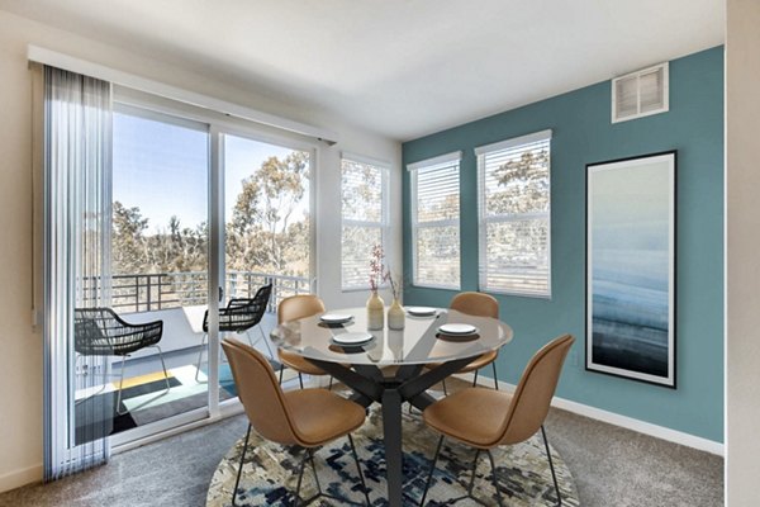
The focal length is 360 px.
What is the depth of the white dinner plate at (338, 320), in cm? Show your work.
Edges: (319, 318), (353, 318)
Physical span ≈ 23.1 cm
Span in the image = 353 - 319 = 34 px
Distance = focal length × physical span / span in the image = 360 × 23.1 / 34 = 244.6 cm
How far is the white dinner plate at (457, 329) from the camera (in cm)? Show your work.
Edges: (437, 329), (477, 329)
Physical span ≈ 23.7 cm
Span in the image = 477 - 437 = 40 px
Distance = focal length × physical span / span in the image = 360 × 23.7 / 40 = 213.3 cm
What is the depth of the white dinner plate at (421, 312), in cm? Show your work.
Edges: (407, 311), (436, 311)
Physical span ≈ 22.9 cm
Span in the image = 436 - 407 = 29 px
Distance = focal length × physical span / span in the image = 360 × 22.9 / 29 = 284.3 cm
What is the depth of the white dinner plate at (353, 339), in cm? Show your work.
Edges: (332, 338), (373, 338)
Physical span ≈ 22.2 cm
Span in the image = 373 - 332 = 41 px
Distance = focal length × physical span / span in the image = 360 × 22.2 / 41 = 194.9 cm
